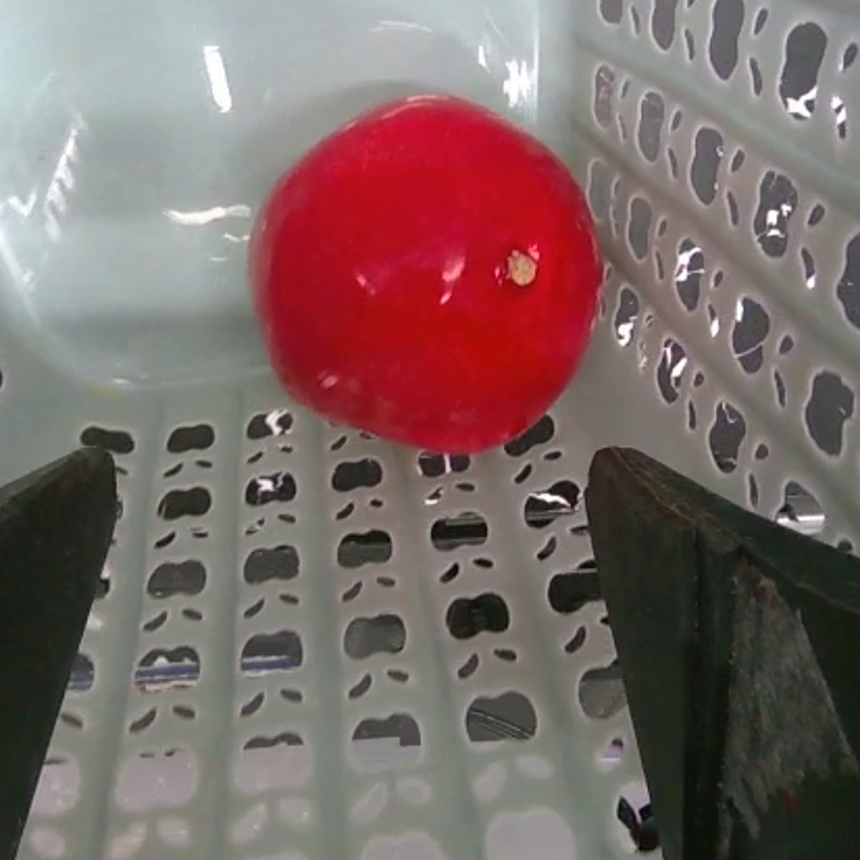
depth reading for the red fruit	0.152 meters.
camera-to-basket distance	0.115 meters.
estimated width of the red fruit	0.074 meters.
